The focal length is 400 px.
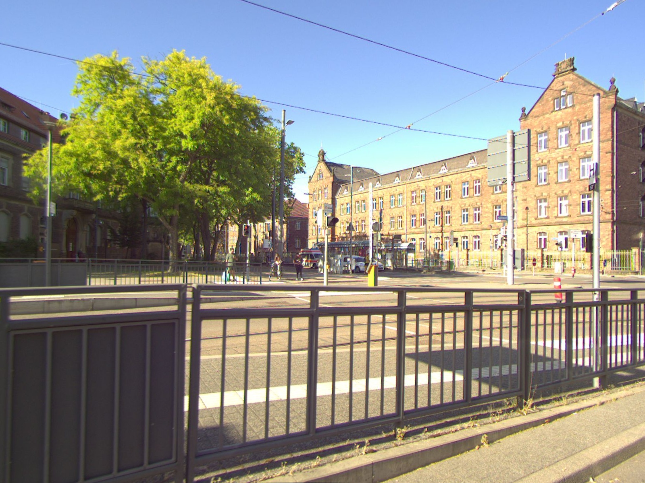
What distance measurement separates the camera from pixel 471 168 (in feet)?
189

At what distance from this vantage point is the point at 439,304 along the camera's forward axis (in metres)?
11.3

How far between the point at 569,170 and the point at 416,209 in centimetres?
2404

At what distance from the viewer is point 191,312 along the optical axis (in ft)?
30.3

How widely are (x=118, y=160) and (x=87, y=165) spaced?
203 cm

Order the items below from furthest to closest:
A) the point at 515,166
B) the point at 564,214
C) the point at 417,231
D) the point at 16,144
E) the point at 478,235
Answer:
the point at 417,231 > the point at 478,235 > the point at 564,214 > the point at 16,144 > the point at 515,166

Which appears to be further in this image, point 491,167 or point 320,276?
point 320,276

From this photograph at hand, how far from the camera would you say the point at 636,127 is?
6570mm

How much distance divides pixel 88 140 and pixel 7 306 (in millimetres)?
13322

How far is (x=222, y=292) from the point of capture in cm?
1214

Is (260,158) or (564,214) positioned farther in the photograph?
(564,214)

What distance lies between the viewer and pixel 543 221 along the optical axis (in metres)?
47.8

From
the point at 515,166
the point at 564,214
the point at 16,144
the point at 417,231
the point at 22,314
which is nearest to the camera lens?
the point at 22,314

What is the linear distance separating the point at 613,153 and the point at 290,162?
34745 mm

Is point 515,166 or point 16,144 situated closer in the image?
point 515,166

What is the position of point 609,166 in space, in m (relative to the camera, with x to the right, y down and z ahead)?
(29.99, -7.53, 42.79)

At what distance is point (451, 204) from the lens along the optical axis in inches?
2374

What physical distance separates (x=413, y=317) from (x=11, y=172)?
41.4 m

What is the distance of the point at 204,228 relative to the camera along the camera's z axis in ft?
109

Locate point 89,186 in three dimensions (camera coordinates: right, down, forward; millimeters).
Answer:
(-11874, -2717, 19823)

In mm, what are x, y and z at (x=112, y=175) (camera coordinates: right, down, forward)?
(-10539, -3204, 19563)

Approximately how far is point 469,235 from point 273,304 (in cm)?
5184

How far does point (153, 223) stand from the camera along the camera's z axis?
63.7 m
